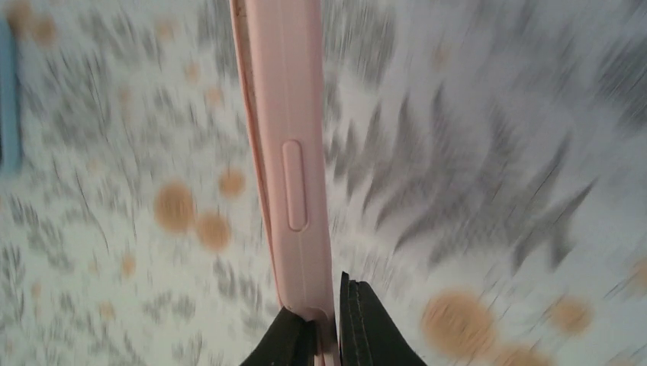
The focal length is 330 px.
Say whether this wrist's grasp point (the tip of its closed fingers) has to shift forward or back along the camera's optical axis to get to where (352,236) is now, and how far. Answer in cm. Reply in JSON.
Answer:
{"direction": "forward", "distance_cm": 11.6}

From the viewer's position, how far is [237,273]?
237mm

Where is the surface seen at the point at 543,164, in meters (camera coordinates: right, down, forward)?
(0.120, -0.012, 0.179)

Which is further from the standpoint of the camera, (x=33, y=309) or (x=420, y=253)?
(x=33, y=309)

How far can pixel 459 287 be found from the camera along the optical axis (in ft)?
0.628

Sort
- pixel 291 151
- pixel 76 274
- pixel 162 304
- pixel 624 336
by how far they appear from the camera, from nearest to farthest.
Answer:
pixel 291 151, pixel 624 336, pixel 162 304, pixel 76 274

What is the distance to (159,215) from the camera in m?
0.260

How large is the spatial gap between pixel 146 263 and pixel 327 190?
6.52 inches

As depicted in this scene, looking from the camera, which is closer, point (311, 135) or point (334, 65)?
point (311, 135)

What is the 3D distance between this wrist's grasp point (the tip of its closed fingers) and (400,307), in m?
0.123

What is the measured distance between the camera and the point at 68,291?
291mm

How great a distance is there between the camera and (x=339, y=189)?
0.214 m

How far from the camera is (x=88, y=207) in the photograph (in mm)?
284

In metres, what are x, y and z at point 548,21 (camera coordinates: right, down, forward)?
(0.123, -0.091, 0.179)

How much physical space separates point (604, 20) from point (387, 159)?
13.3cm

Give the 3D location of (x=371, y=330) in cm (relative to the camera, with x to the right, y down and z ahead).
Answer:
(0.9, 2.9, 6.5)

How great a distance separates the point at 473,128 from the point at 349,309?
0.501 ft

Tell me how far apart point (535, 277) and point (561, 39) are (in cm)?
13.1

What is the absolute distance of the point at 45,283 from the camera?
0.985 feet

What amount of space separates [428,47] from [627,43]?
0.098 m

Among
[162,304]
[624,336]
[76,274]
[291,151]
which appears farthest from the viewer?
[76,274]

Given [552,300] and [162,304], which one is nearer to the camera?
[552,300]

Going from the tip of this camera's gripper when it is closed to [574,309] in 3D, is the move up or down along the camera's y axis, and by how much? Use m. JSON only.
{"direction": "down", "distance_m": 0.032}

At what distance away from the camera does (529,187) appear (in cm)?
18.1

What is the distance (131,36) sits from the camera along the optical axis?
0.270m

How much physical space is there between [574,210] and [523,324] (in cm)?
6.9

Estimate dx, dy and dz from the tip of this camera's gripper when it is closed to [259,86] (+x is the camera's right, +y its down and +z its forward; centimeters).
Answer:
(-1.4, -5.2, -3.5)
